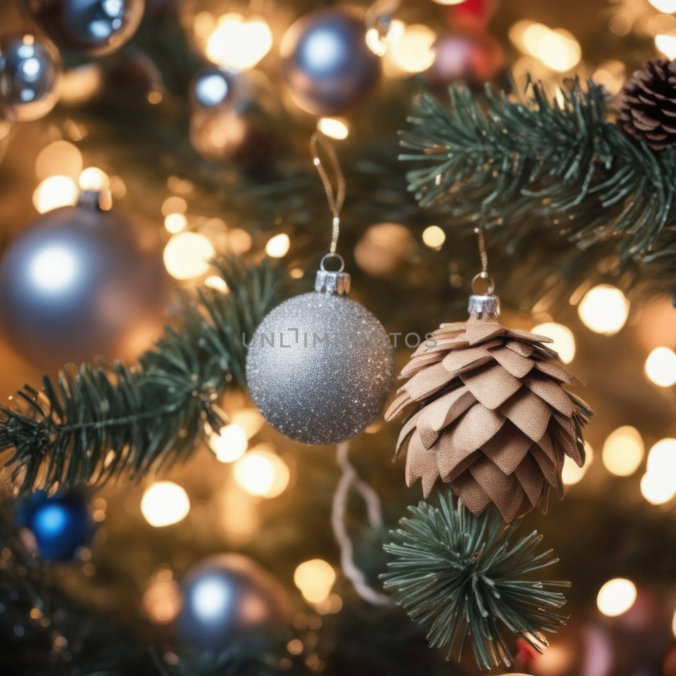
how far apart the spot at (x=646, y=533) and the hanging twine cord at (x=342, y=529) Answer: 17.8 centimeters.
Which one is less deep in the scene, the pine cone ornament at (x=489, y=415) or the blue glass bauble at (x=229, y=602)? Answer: The pine cone ornament.
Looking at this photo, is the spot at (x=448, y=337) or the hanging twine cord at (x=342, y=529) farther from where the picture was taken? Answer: The hanging twine cord at (x=342, y=529).
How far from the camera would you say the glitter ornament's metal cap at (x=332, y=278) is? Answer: 40.2 centimeters.
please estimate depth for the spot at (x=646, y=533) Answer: 52.0 centimeters.
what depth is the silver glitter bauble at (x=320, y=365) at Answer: 37.9 centimeters.
